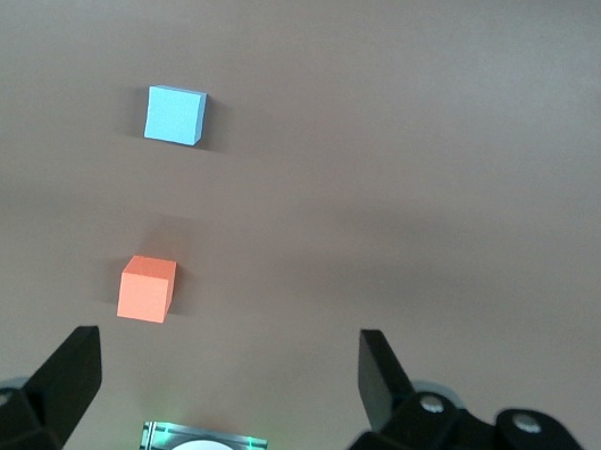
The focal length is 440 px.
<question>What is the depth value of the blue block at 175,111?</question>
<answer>50.4 cm.</answer>
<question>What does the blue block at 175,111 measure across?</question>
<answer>6.2 cm.</answer>
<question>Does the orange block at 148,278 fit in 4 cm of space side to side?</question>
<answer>No.</answer>
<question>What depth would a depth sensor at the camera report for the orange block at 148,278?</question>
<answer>55.8 cm.</answer>
